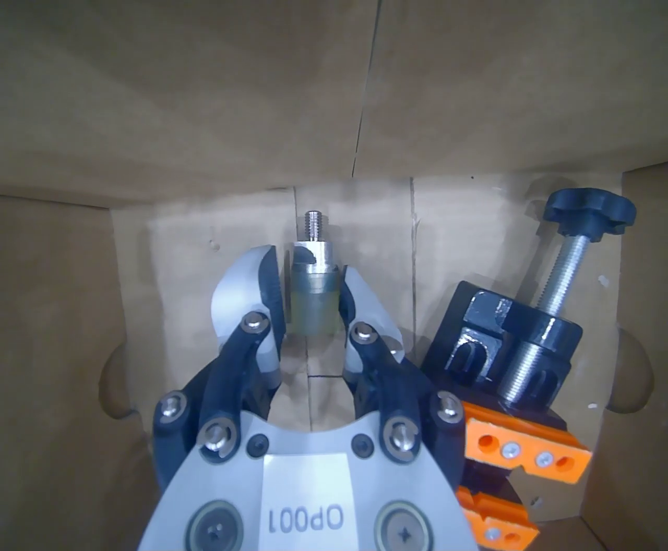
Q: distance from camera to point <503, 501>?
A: 10.5 cm
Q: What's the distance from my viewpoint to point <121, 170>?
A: 8.7 cm
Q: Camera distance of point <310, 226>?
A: 12.4 cm
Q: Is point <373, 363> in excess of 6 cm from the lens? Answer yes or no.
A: Yes
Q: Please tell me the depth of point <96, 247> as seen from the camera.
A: 13.8 cm
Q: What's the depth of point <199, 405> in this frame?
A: 7.3 cm
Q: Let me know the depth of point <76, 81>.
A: 4.1 cm
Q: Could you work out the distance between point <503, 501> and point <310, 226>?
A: 15.8 cm
